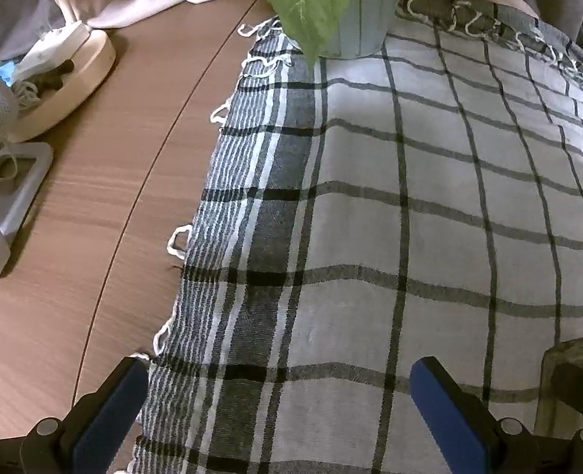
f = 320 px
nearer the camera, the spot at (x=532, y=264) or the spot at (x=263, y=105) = The spot at (x=532, y=264).
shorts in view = No.
